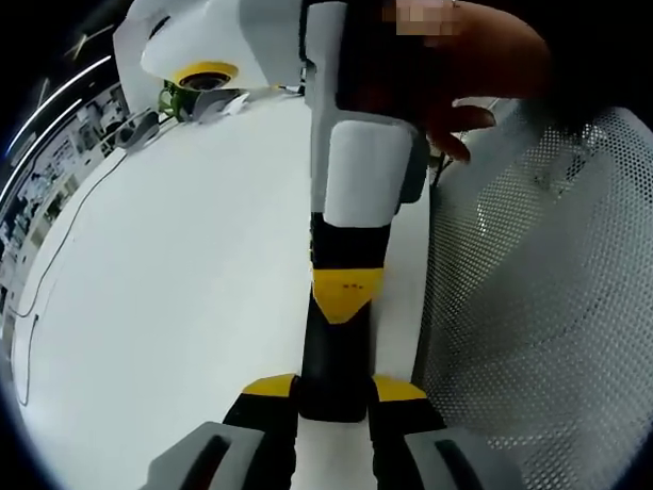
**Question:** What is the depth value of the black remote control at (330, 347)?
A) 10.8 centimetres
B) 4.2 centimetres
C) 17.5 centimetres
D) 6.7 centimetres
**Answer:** A

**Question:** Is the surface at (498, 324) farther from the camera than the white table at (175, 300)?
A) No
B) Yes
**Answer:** A

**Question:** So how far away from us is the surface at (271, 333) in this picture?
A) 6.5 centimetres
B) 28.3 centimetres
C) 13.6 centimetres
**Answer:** C

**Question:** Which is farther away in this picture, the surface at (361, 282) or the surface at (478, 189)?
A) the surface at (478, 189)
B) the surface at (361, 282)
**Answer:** A

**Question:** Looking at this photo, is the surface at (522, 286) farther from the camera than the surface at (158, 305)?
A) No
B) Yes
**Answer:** A

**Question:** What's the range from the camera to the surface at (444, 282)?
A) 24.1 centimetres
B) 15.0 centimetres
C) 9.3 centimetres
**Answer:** B

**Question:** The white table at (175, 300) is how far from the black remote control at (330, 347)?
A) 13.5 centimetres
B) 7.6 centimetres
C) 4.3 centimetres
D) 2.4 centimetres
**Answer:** A

